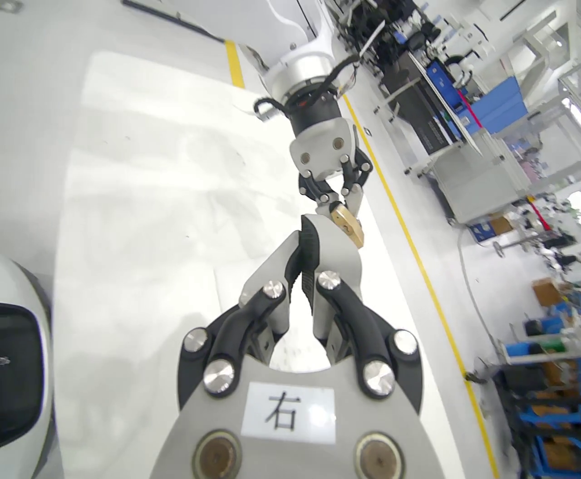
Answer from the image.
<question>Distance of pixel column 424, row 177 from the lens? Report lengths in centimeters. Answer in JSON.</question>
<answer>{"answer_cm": 330.6}</answer>
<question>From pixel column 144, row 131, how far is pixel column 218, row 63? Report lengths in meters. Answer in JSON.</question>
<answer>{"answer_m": 1.740}</answer>
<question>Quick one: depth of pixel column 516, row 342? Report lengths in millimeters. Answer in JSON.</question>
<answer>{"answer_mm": 2844}</answer>
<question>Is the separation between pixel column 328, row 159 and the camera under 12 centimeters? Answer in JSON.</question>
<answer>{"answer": false}</answer>
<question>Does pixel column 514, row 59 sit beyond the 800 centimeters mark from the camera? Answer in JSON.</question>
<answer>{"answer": false}</answer>
